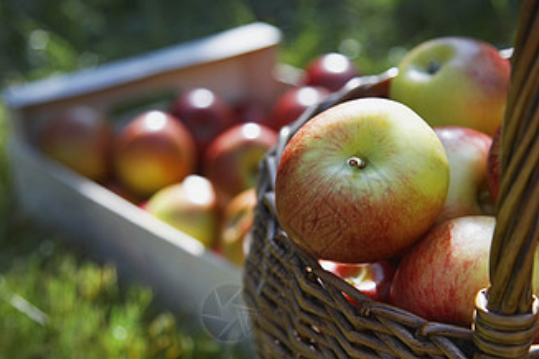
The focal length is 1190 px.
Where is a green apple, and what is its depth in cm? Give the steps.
Pixel: (361, 181)
Edge pixels: (284, 228), (435, 135)
Span in pixels = sqrt((435 - 284)^2 + (228 - 135)^2) = 177 px
Real span ≈ 8.1 cm
Depth = focal length * real span / span in pixels = 1190 * 8.1 / 177 = 54.5 cm
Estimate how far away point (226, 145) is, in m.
0.926
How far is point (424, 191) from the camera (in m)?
0.544
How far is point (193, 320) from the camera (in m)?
0.812
